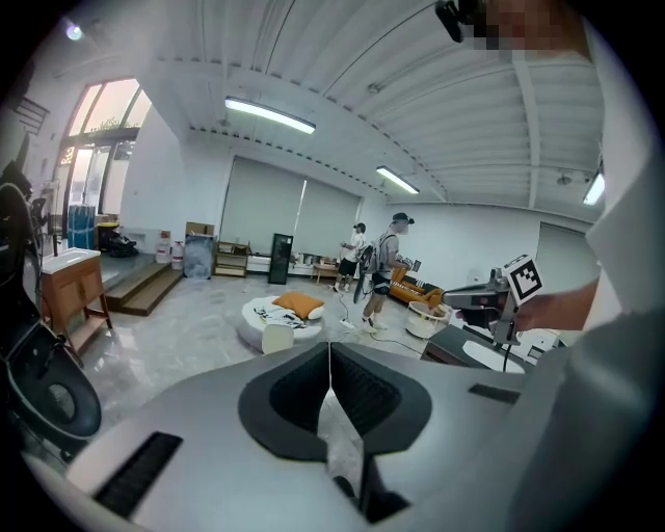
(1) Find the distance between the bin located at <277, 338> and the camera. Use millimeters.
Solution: 855 mm
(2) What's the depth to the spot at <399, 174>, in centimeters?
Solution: 296.4 cm
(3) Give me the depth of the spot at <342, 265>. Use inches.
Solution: 144.4 in
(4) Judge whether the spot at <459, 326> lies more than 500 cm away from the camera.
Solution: Nope
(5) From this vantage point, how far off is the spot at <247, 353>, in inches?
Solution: 49.0 in
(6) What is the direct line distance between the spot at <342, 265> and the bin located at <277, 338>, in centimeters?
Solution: 291.3 cm
